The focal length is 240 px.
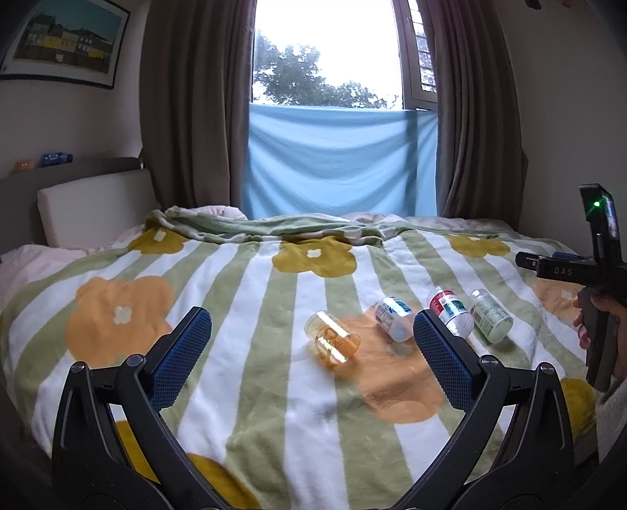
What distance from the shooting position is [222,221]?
2.709 ft

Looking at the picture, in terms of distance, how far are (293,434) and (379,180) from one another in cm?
123.2

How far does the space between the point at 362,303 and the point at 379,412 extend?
268 millimetres

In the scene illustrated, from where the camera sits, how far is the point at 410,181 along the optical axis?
1.250 meters

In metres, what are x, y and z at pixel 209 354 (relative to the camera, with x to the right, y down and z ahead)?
(-0.172, 0.188, 0.346)

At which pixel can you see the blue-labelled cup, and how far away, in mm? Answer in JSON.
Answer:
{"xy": [393, 316], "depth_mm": 381}

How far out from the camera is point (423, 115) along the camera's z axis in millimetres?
1123

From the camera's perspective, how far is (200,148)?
94.3cm

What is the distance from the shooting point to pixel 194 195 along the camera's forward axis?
1.029 meters

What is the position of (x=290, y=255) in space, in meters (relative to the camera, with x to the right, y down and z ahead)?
(-0.065, 0.040, 0.704)

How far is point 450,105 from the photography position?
94.0cm

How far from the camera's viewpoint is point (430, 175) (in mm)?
1210

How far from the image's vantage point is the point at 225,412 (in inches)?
9.71

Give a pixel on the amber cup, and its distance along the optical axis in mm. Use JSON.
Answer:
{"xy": [331, 342], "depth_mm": 342}

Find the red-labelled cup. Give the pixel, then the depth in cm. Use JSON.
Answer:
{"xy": [449, 309], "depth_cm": 35.7}

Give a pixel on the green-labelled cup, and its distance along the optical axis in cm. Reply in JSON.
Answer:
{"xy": [491, 316], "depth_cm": 33.2}

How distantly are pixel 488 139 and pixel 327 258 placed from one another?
44.65 inches

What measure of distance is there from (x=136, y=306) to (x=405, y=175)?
4.346 ft

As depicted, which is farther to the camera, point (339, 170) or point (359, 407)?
point (339, 170)

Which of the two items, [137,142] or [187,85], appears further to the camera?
[137,142]

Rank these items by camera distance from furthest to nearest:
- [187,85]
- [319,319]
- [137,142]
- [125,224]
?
[137,142], [187,85], [125,224], [319,319]
